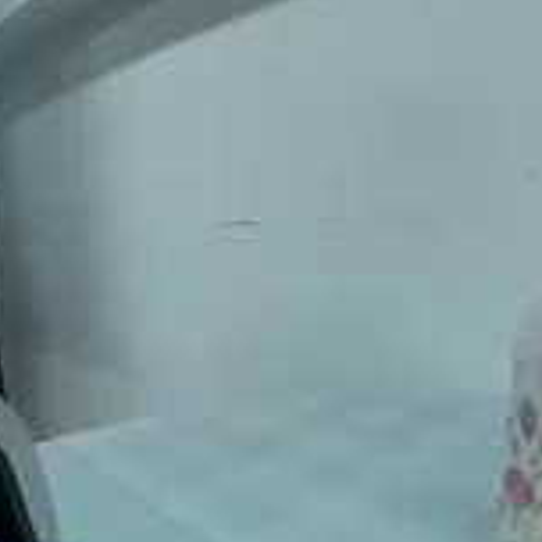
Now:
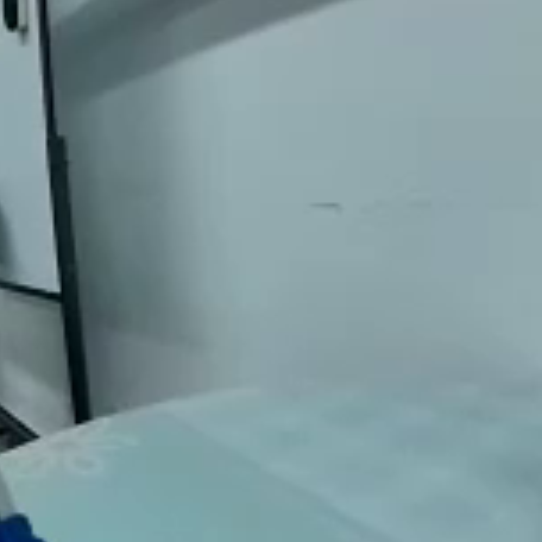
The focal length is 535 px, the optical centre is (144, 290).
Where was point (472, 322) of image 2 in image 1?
[394, 340]
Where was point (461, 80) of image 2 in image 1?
[374, 89]
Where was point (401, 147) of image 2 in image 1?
[315, 161]
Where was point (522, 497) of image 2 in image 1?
[433, 534]
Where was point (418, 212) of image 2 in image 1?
[335, 227]
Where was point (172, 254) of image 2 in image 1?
[97, 277]
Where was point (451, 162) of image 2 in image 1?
[366, 174]
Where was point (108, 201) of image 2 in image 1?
[34, 223]
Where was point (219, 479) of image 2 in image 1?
[108, 521]
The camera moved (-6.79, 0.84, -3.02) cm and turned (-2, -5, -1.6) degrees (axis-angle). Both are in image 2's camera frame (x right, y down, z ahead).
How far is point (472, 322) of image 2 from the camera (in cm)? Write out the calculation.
Match in image 1: (394, 340)
Lens distortion: too large to triangulate
Depth by eye ≈ 70.7 cm
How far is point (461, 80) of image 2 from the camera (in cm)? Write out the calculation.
Match in image 1: (374, 89)
Lens distortion: too large to triangulate
Depth by eye ≈ 66.3 cm
